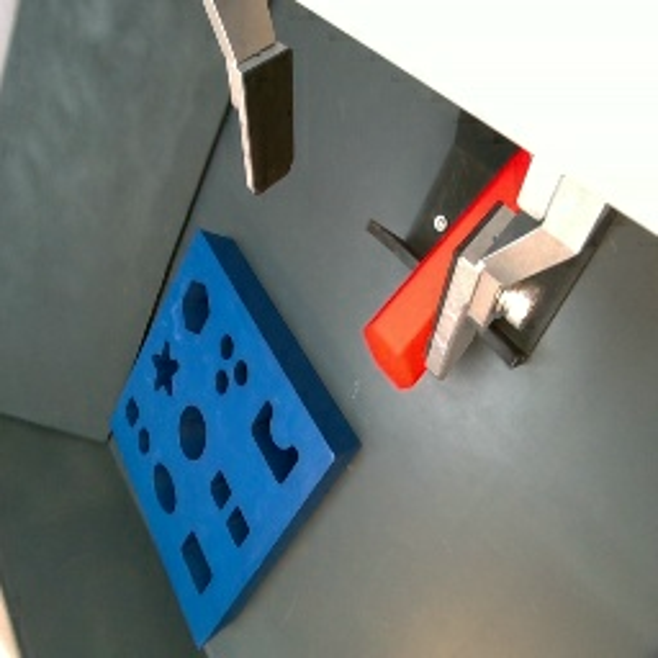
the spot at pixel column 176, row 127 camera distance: 18 in
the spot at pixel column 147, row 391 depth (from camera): 18 in
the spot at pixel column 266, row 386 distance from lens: 14 in
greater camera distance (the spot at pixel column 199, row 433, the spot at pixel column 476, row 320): the spot at pixel column 199, row 433
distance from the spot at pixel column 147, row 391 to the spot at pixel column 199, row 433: 3 in
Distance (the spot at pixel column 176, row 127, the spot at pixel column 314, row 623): 17 in
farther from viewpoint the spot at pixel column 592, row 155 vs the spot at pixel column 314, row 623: the spot at pixel column 314, row 623
